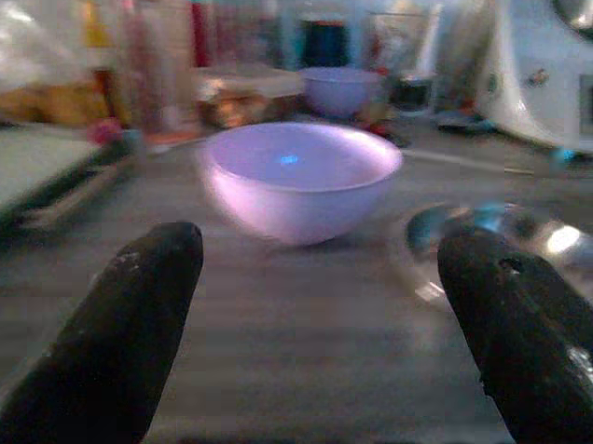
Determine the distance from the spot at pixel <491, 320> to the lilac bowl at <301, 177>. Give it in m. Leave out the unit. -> 0.267
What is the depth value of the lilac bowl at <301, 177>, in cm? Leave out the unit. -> 33.4
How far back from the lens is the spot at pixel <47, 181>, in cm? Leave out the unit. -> 31.1
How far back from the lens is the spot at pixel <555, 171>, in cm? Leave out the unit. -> 45.2
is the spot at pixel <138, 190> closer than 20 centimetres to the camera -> no
